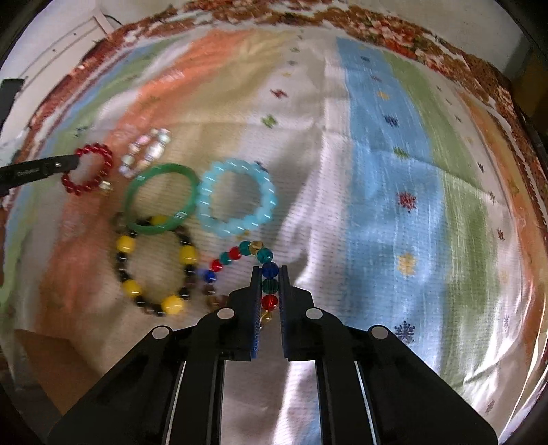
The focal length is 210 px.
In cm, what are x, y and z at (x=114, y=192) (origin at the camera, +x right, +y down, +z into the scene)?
(-16.5, -3.3, 17.2)

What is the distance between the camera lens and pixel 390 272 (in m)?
0.145

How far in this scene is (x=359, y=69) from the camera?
264mm

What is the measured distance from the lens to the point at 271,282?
4.65 inches

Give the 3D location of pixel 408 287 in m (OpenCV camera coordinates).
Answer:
(0.110, 0.051, 0.139)

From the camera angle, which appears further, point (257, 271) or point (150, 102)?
point (150, 102)

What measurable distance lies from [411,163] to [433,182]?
33 millimetres

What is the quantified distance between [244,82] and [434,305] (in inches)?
13.02

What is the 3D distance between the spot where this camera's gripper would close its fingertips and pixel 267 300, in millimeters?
14

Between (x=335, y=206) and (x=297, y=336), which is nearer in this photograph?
(x=297, y=336)

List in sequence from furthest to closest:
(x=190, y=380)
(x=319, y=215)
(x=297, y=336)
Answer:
1. (x=319, y=215)
2. (x=297, y=336)
3. (x=190, y=380)

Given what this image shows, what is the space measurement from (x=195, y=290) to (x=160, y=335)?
0.262 feet

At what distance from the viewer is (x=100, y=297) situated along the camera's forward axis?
0.129m

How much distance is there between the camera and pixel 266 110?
204mm

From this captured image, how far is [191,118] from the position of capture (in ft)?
0.677

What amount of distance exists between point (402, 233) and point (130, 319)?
0.772ft

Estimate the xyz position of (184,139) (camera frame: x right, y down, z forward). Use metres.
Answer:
(-0.092, -0.088, 0.193)

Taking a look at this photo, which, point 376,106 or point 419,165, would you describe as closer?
point 419,165

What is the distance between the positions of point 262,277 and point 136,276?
0.354 ft

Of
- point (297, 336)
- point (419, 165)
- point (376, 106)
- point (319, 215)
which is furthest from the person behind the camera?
point (376, 106)

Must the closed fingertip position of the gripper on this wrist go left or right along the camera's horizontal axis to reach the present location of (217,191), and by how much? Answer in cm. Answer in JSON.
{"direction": "left", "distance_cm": 4.7}

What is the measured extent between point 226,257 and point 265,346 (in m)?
0.067

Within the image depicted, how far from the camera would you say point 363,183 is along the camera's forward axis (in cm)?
17.2

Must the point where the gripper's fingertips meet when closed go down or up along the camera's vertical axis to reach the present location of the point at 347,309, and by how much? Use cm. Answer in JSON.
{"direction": "down", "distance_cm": 2.4}

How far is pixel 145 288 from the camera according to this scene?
5.38 inches

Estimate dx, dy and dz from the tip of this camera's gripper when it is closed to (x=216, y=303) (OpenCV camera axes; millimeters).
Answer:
(-41, 19, 7)

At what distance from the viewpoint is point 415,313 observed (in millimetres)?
130
